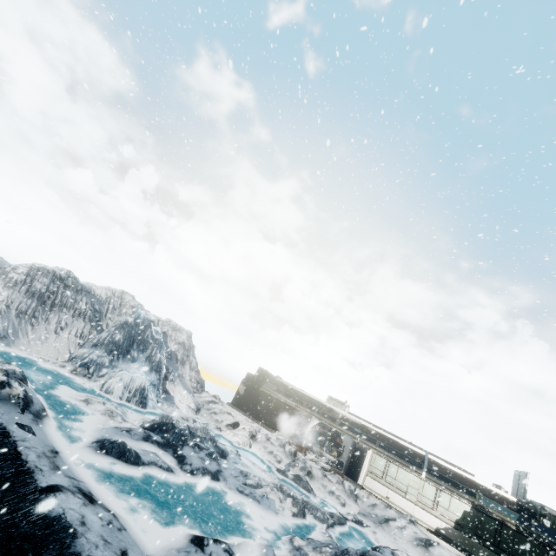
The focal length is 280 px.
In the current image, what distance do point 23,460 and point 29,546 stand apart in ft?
9.76

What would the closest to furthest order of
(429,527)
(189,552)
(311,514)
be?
1. (189,552)
2. (311,514)
3. (429,527)

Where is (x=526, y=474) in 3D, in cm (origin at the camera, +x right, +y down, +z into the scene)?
(2066, 1633, 2308)

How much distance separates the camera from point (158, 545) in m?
7.34

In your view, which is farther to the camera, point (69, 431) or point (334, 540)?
point (334, 540)

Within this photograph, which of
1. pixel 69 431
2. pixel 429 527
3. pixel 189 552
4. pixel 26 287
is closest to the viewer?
pixel 189 552

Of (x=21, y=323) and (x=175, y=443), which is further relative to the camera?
(x=21, y=323)

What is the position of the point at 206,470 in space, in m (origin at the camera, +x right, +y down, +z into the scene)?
(-3.24, 8.70, 12.57)

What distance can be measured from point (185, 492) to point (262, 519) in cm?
345

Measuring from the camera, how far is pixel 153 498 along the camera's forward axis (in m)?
9.53

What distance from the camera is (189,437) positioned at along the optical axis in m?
14.1

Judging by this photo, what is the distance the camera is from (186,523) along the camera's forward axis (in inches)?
355

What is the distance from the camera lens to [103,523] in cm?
654

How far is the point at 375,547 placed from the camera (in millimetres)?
14031

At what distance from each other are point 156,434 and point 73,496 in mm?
7177

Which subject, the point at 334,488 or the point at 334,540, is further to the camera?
the point at 334,488

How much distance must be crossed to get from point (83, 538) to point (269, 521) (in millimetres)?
8470

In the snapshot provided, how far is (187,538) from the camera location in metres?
7.99

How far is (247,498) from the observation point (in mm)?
12438

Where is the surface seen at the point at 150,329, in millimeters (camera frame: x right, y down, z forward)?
(-11338, 4605, 24766)

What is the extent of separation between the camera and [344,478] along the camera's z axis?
70.5 feet

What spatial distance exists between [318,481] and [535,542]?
13779mm

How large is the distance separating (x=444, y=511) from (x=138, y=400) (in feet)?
73.6
